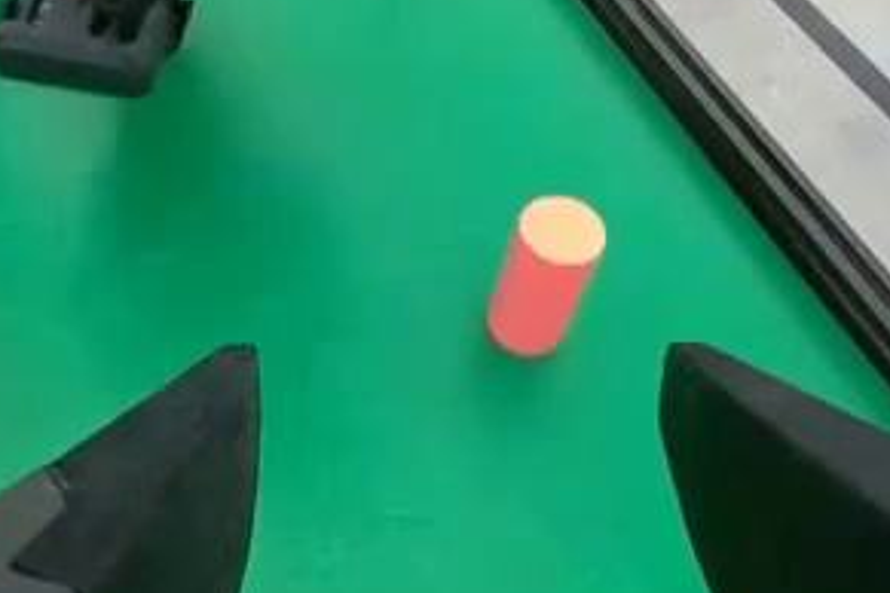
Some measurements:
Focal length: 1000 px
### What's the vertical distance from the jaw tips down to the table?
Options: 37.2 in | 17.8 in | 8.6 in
8.6 in

